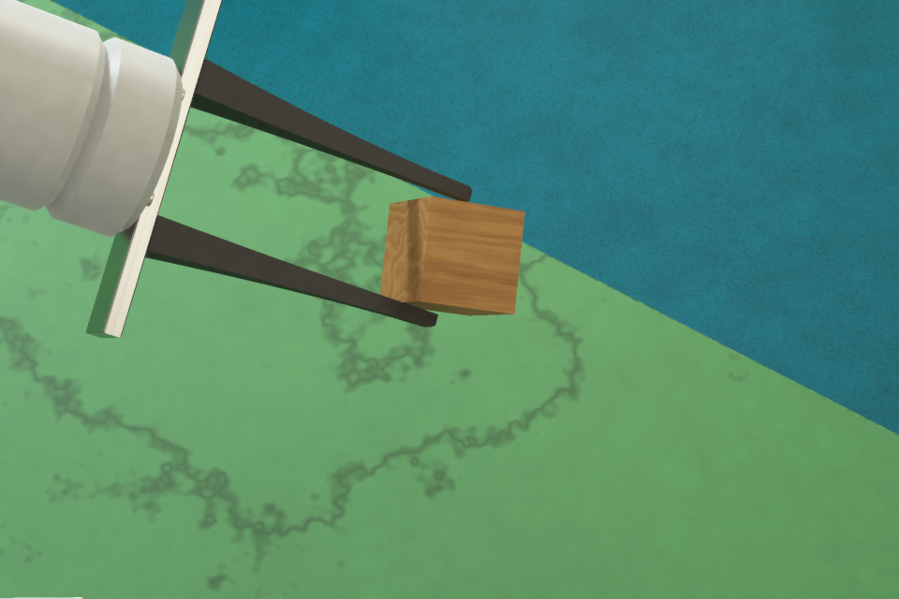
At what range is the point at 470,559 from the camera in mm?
747

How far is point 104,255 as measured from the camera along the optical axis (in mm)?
844

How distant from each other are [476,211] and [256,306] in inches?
9.33

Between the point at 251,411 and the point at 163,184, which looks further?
the point at 251,411

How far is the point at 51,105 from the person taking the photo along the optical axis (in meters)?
0.54

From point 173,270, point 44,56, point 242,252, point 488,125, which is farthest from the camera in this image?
point 488,125

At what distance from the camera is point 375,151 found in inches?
24.03

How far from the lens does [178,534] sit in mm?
759

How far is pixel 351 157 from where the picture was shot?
60.8 cm

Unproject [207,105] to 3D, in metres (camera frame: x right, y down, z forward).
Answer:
(-0.078, -0.063, 0.589)

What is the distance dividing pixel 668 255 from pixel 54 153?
1.26 meters

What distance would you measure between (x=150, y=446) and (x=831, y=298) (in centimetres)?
106.4

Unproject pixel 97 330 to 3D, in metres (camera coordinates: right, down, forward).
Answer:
(-0.110, 0.010, 0.569)

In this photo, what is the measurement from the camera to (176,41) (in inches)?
23.37

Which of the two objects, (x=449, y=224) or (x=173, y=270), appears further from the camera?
(x=173, y=270)

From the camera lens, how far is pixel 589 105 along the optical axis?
1.87m

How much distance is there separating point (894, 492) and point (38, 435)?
36.5cm

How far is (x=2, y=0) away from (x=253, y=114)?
87 mm

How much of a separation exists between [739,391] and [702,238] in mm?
995

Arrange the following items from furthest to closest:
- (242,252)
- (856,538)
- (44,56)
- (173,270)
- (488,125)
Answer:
(488,125) → (173,270) → (856,538) → (242,252) → (44,56)

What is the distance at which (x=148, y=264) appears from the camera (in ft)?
2.76

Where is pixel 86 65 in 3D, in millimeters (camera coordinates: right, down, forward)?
(-109, -70, 546)
